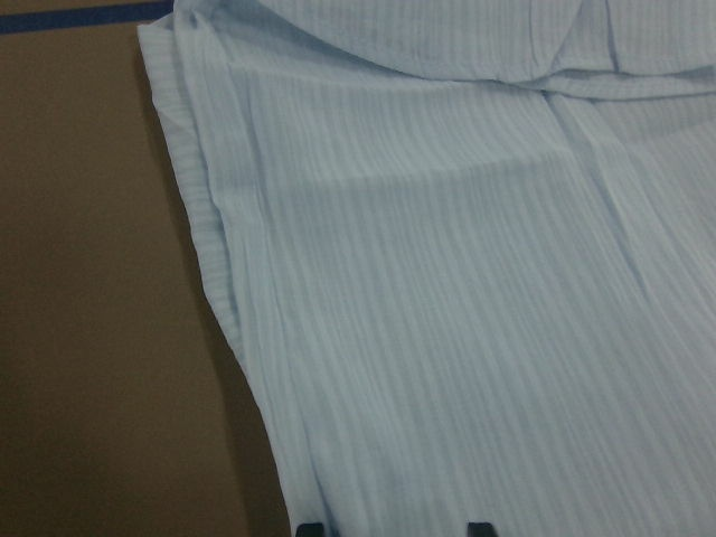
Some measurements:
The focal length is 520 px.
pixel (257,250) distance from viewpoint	20 centimeters.
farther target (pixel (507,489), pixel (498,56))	Pixel (498,56).
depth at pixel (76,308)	19 centimeters.
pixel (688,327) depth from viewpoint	21 centimeters.
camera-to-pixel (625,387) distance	20 centimeters.
